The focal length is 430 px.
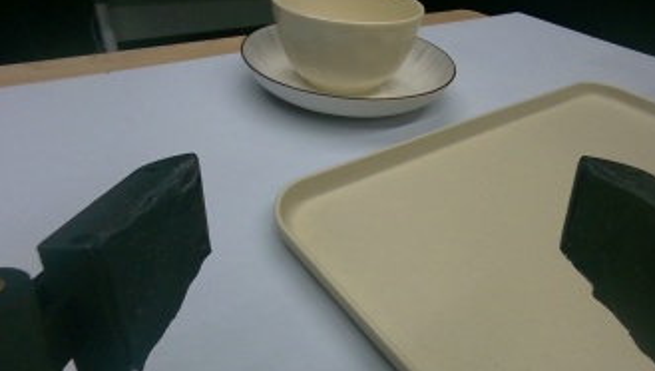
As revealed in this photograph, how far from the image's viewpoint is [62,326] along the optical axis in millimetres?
63

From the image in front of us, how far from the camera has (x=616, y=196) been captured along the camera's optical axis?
7.9 centimetres

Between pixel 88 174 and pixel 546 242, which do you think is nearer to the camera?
pixel 546 242

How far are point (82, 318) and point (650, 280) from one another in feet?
0.303

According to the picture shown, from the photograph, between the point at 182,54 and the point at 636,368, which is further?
the point at 182,54

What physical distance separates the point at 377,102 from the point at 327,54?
53mm

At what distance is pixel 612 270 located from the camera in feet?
0.265

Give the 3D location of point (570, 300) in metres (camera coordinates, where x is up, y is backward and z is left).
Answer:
(-0.055, -0.199, -0.117)

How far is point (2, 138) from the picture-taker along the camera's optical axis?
28.1 centimetres

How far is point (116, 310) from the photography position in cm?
6.4

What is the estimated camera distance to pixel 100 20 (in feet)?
4.740

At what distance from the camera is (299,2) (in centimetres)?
37.8

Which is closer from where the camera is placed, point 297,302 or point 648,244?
point 648,244

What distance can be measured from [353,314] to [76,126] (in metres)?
0.236

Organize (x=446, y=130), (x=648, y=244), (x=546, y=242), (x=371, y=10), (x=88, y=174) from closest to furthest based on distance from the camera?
(x=648, y=244), (x=546, y=242), (x=88, y=174), (x=446, y=130), (x=371, y=10)

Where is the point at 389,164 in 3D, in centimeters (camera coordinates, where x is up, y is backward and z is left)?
(1.3, -27.8, -4.0)

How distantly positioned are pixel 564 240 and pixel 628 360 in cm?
12.5

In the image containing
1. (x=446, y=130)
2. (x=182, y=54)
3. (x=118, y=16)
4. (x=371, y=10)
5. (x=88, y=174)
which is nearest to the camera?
(x=88, y=174)

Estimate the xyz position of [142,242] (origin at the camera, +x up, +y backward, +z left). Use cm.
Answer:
(-0.9, -7.2, 3.0)

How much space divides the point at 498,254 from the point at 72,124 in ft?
0.934

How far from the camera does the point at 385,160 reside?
0.276 metres

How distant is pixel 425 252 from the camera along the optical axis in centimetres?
21.9

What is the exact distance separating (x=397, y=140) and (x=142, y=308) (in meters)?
0.265
